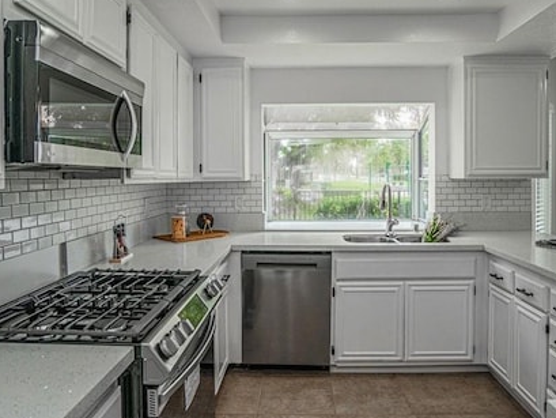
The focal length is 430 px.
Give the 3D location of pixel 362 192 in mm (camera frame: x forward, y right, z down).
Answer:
(3892, 772, -154)

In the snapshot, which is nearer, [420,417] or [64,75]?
[64,75]

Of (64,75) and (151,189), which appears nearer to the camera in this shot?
(64,75)

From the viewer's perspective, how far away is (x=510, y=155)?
3202 mm

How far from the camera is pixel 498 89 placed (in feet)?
10.4

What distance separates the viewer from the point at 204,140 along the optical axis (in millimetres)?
3308

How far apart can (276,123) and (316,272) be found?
1512mm

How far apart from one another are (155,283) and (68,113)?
815 mm

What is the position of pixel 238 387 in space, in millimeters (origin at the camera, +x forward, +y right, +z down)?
(2838, -251, 1139)

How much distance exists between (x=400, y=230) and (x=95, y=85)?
2751 mm

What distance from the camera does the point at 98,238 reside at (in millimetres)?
2356

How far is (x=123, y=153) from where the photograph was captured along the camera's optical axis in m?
1.73

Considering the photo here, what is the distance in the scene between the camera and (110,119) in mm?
1633

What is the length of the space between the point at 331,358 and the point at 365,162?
1745 mm

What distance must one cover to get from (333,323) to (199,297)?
58.1 inches

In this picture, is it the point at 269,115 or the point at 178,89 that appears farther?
the point at 269,115

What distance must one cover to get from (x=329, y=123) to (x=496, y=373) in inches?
91.3

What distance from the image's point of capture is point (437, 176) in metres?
3.56

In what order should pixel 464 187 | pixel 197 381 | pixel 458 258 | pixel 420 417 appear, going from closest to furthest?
pixel 197 381
pixel 420 417
pixel 458 258
pixel 464 187

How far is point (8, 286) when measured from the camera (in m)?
1.64

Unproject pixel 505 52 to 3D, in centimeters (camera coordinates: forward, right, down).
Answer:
(304, 167, -115)

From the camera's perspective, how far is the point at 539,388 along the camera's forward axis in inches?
90.2

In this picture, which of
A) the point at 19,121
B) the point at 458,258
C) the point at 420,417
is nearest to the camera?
the point at 19,121
